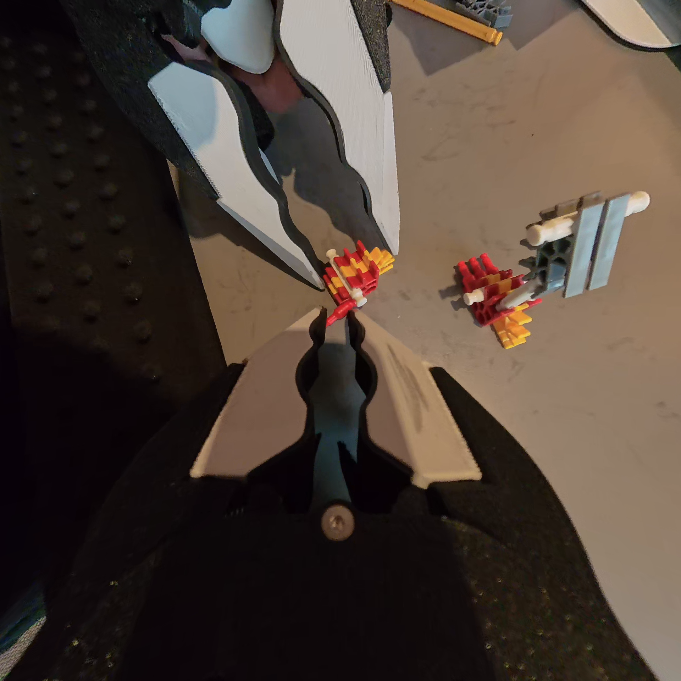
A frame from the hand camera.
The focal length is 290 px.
Q1. Point (562, 317) and point (243, 40): which is further from the camera? Tell me briefly.
A1. The farther one is point (562, 317).

Q2. Point (24, 354) and point (351, 559): which is further from the camera? Tell me briefly.
A2. The farther one is point (24, 354).

Q3. Point (10, 487) and point (446, 16): which is further from the camera? Tell me briefly.
A3. The farther one is point (446, 16).

Q4. Looking at this photo, what's the depth of point (72, 198)? Tell me briefly.
A4. Roughly 0.161 m.

Q5. Say how far point (446, 16) is from point (562, 317). Tell me briefly.
A5. I'd say 0.213 m.

Q6. Point (72, 198) and point (10, 487): distance? Tell me briefly.
A6. The distance is about 0.160 m.

